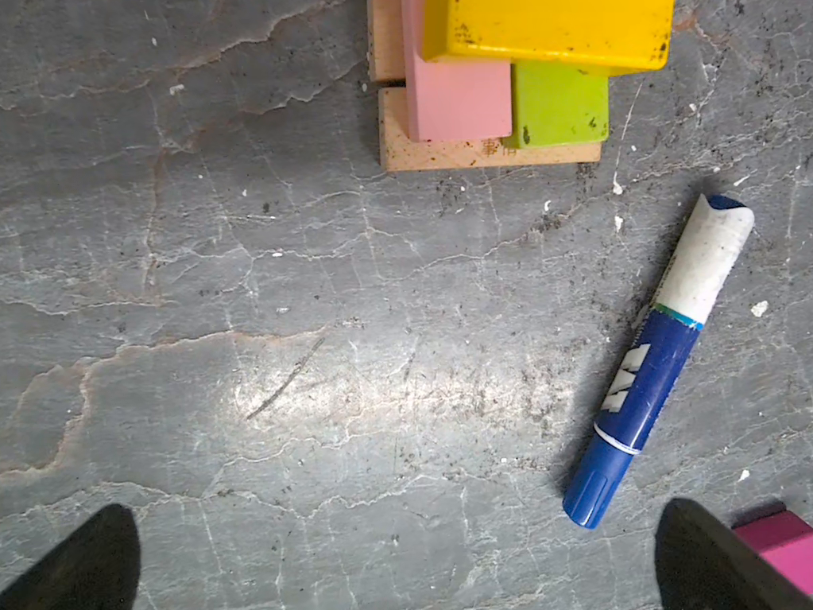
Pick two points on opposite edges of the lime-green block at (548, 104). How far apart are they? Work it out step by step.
True size ~ 3.0 cm
Endpoints: (512, 104), (608, 104)
Apparent size = 608 - 512 = 96 px
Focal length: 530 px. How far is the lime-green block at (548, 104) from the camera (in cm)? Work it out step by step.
Distance from the camera = focal length * true size / apparent size = 530 * 3.0 / 96 = 16.6 cm
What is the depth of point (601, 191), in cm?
20.1
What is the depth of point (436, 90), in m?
0.155
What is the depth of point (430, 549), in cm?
21.5
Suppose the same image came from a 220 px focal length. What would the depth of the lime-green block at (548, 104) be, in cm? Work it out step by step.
Distance from the camera = focal length * true size / apparent size = 220 * 3.0 / 96 = 6.9 cm
